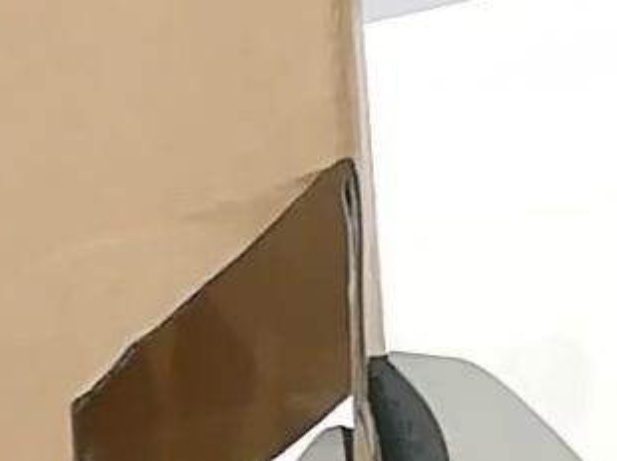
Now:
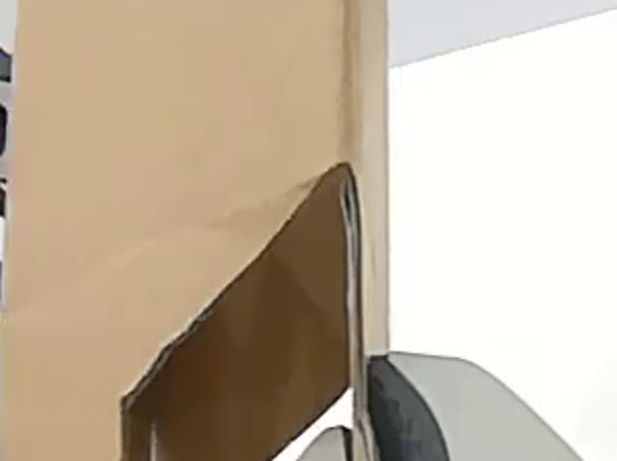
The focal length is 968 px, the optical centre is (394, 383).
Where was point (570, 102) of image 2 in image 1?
[481, 73]
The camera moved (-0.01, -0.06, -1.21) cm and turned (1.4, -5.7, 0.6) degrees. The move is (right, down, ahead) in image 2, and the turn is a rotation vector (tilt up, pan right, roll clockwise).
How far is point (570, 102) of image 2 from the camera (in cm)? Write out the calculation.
Same point in image 1: (481, 73)
Lens distortion: small
Corrected for the turn = (481, 73) rotated by (-1.4, 5.7, -0.6) degrees = (575, 93)
Parallax in y = 93 − 102 = -9 px, too small to triangulate
Depth by eye ≈ 51.7 cm
